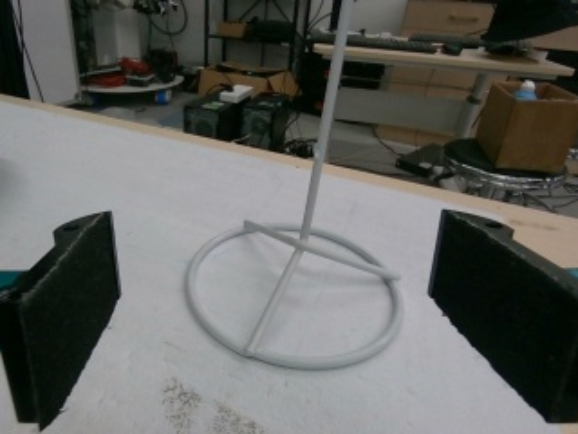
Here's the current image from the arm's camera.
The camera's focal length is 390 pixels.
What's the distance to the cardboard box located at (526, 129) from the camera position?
38.0 inches
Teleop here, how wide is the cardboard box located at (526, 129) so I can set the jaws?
9.6 inches
